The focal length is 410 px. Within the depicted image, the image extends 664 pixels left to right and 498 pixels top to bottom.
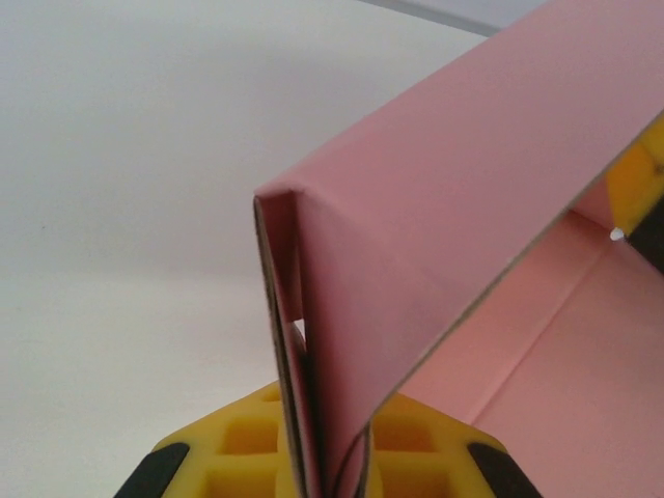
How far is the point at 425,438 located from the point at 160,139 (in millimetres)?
306

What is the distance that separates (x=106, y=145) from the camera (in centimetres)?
29.6

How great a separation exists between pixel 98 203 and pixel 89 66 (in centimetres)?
11.7

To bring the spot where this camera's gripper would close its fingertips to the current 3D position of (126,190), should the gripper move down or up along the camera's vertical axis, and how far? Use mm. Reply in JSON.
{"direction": "up", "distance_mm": 77}

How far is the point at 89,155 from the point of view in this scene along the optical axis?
290 millimetres

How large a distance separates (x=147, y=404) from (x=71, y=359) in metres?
0.053

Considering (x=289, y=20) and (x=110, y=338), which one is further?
(x=289, y=20)

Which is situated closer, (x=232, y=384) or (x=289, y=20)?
(x=232, y=384)

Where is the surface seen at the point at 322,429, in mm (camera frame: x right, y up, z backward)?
(-1, -31, -70)

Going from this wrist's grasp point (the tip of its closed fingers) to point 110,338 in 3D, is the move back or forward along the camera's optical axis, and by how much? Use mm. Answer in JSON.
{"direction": "forward", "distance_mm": 162}

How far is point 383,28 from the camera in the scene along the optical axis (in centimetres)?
44.1

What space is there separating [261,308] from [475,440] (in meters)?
0.241

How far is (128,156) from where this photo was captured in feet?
0.980

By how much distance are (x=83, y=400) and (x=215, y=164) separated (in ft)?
0.608

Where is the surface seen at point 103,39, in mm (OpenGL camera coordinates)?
(-181, 168, -324)

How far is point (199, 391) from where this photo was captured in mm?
262

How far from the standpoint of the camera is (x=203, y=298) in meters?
0.283

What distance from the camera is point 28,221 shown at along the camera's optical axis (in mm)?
262

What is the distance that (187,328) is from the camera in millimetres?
273

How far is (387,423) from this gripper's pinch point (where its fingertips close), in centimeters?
2.3

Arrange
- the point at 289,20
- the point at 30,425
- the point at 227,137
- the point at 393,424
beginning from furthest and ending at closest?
1. the point at 289,20
2. the point at 227,137
3. the point at 30,425
4. the point at 393,424

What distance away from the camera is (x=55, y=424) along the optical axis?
0.231 meters

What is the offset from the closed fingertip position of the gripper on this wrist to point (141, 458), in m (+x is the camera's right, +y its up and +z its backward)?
(-0.113, -0.090, -0.147)

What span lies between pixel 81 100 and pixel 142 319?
0.173 meters

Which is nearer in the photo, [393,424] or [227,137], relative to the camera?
[393,424]

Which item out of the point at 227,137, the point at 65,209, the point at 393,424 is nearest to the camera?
the point at 393,424

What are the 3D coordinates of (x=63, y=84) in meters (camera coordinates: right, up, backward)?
(-0.197, 0.123, -0.301)
